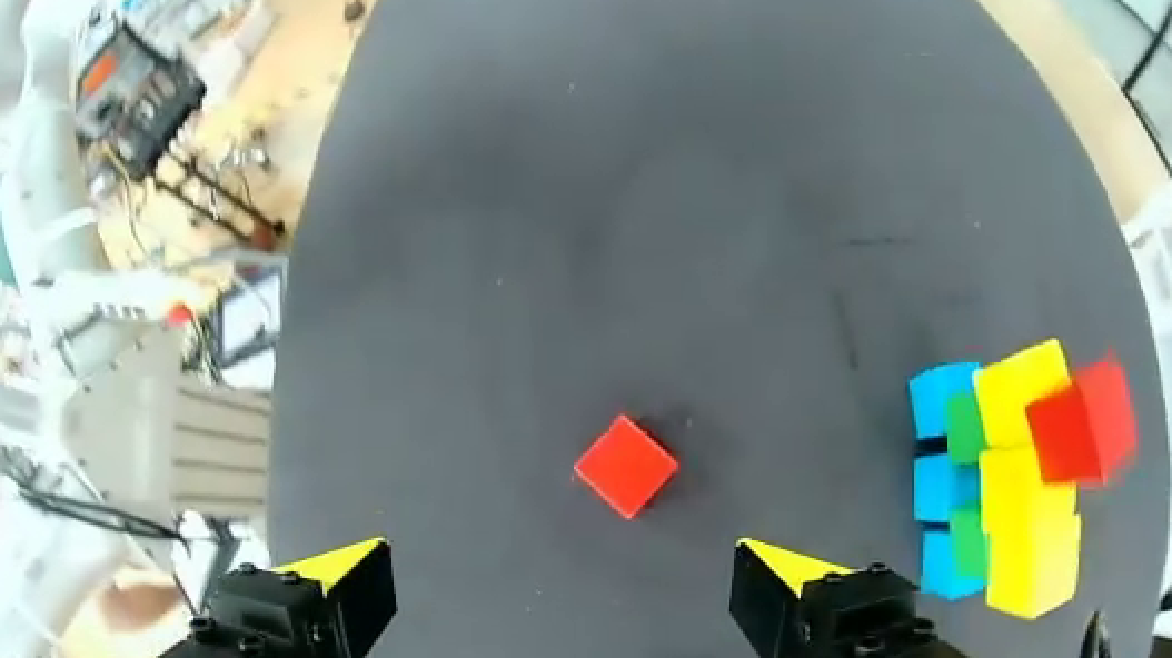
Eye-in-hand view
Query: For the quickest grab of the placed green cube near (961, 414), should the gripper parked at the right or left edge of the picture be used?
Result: right
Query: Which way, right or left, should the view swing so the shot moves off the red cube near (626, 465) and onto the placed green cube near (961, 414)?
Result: right
